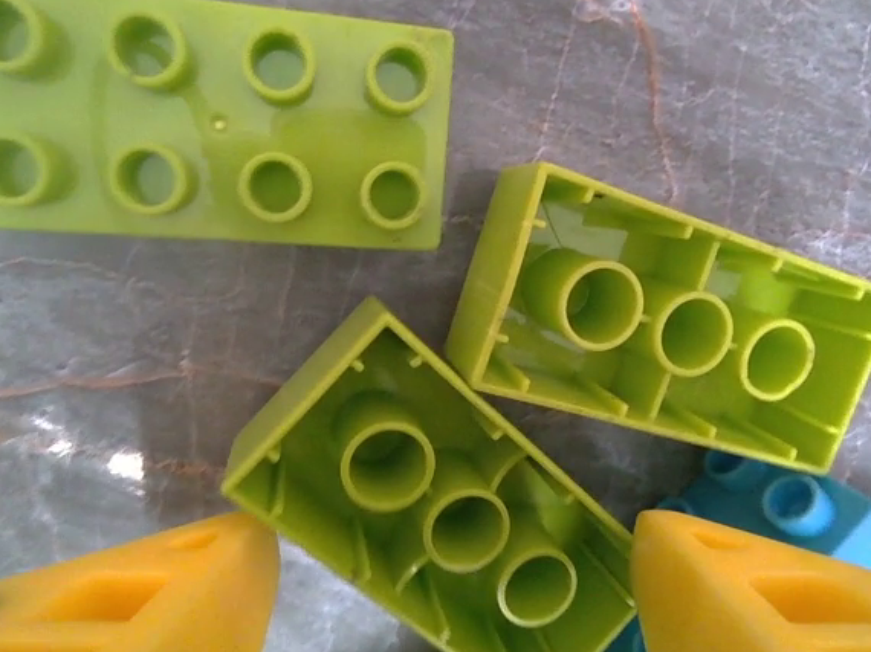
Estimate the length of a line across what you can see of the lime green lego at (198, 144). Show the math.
True span ≈ 3.1 cm
Opposite edges: (192, 236), (209, 0)
Apparent span = √((209 - 192)² + (236 - 0)²) = 237 px
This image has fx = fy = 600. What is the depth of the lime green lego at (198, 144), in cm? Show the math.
Depth = focal length · true span / apparent span = 600 · 3.1 / 237 = 7.8 cm
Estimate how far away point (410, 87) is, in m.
0.086
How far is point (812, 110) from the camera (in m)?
0.109
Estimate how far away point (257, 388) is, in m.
0.099
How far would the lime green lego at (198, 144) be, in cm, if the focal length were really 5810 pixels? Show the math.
Depth = focal length · true span / apparent span = 5810 · 3.1 / 237 = 76.0 cm
